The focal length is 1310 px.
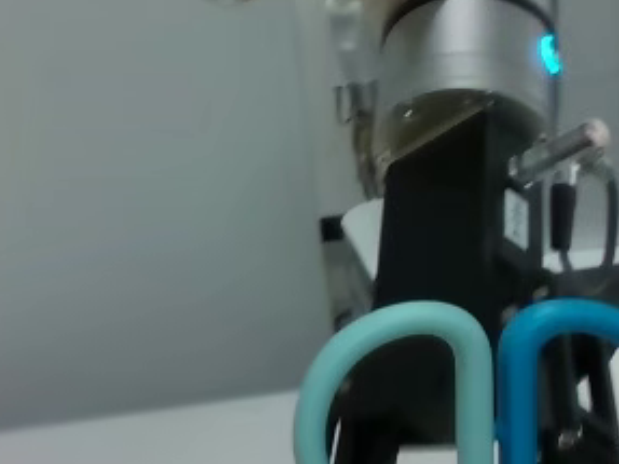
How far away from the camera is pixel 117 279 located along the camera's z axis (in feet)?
2.638

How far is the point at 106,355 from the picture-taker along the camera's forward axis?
81.8 centimetres

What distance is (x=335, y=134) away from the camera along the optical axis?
2.489 metres

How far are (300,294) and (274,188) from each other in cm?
7.5

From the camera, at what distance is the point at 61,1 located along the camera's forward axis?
29.01 inches

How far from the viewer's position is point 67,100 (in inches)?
29.80

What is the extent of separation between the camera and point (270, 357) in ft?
2.802

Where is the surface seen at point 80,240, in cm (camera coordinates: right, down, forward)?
(-13.8, 0.5, 78.8)

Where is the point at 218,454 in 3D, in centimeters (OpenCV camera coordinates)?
(-4.7, 11.7, 69.0)

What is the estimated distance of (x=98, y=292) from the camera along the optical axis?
31.60 inches

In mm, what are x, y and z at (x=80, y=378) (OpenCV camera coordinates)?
(-143, 92, 817)

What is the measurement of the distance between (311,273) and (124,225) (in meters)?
0.129

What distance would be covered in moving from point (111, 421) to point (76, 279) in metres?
0.104

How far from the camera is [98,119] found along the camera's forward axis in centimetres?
76.7

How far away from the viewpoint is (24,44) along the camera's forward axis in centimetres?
73.8
